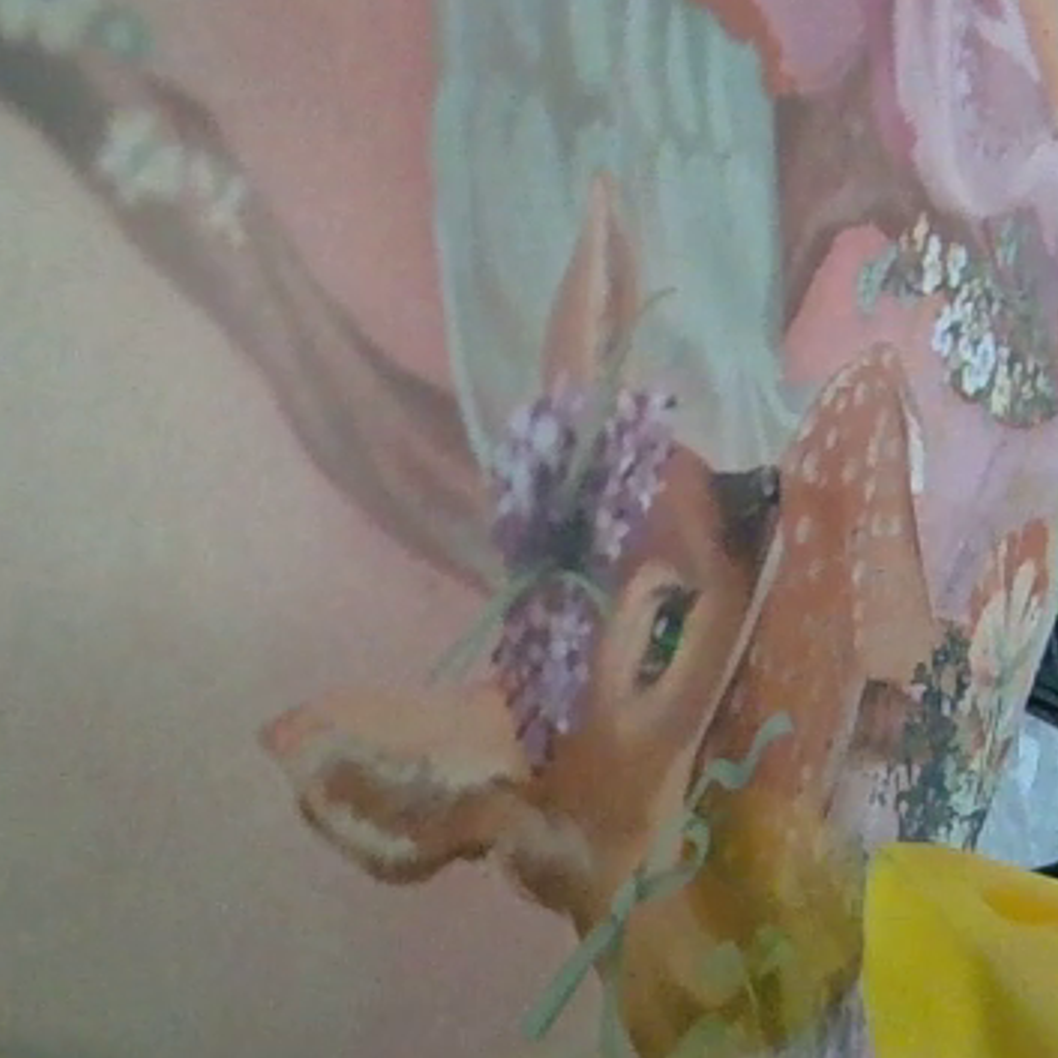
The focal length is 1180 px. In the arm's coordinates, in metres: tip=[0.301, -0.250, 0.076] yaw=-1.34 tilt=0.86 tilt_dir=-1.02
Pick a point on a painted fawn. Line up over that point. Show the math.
Painted fawn: at (654, 654)
Spot straight below the gripper: (474, 914)
Error right in the image ≈ -0.001 m
Error up in the image ≈ 0.026 m
Image right, in the arm's axes = (cos(yaw), sin(yaw)) = (cos(-1.34), sin(-1.34)) = (0.229, -0.973)
Image up, in the arm's axes = (-sin(yaw), cos(yaw)) = (0.973, 0.229)
Move = error right · image right + error up · image up = -0.001 · (0.229, -0.973) + 0.026 · (0.973, 0.229) = (0.025, 0.007) m
Target = tip + move = (0.301, -0.250) + (0.025, 0.007) = (0.326, -0.243) m
Distance to move = √(0.025² + 0.007²) = 0.026 m
Lined up already (within 0.02 m)? 0.026 ≥ 0.02, so no
